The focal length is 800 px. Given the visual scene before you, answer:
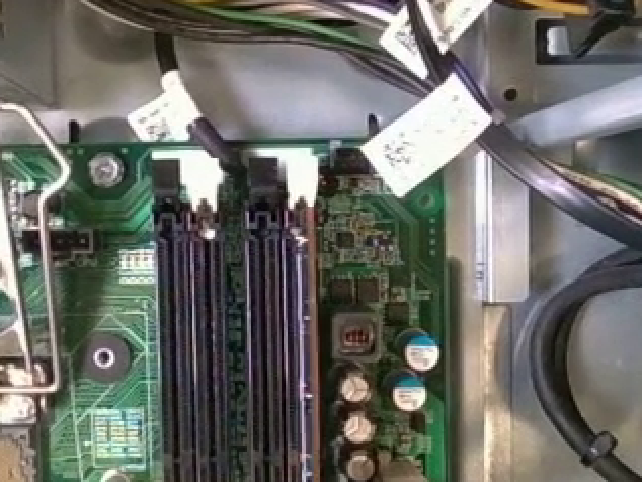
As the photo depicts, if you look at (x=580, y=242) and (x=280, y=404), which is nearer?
(x=280, y=404)

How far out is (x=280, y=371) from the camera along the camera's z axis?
0.582 ft

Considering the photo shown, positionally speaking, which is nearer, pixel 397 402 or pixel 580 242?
pixel 397 402

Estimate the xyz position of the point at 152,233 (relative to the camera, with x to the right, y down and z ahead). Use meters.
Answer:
(-0.039, -0.002, 0.183)

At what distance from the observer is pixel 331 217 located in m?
0.19

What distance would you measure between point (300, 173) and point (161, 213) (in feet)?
0.10

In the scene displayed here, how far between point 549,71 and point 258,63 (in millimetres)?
70

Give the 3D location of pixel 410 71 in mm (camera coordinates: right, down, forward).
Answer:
(19, -36, 174)

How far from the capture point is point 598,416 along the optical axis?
21.1cm

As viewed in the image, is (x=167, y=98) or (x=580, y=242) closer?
(x=167, y=98)

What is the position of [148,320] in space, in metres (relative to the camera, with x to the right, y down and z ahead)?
(-0.040, 0.019, 0.184)

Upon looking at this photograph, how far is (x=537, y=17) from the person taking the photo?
0.20 m

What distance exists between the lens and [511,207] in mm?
198

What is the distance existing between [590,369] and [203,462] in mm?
102

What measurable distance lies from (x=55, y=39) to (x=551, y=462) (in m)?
0.16

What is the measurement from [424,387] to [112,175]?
86mm

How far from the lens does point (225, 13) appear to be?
0.592 feet

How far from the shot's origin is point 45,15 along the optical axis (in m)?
0.18

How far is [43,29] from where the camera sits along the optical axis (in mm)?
178

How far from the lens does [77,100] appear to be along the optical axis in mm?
190

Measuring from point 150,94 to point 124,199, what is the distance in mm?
27
